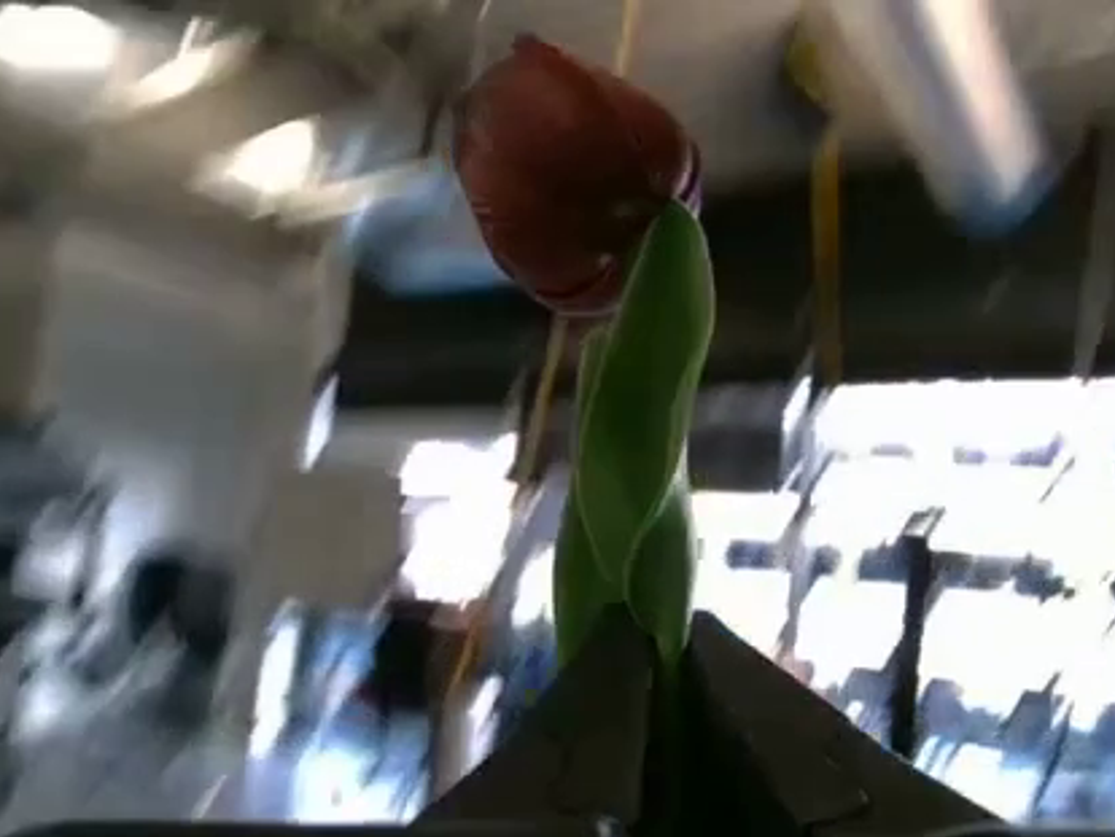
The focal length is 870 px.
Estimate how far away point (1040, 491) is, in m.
2.756
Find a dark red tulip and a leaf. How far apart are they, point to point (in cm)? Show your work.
Dark red tulip: at (575, 157), depth: about 11.1 cm
Leaf: at (636, 418), depth: about 9.9 cm
Offset across the image: about 3.5 cm
Depth offset = 11.1 - 9.9 = 1.2 cm
Total distance = sqrt(offset across the image^2 + depth offset^2) = sqrt(3.5^2 + 1.2^2) = 3.7 cm
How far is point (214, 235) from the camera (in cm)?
369.7
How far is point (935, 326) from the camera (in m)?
2.932
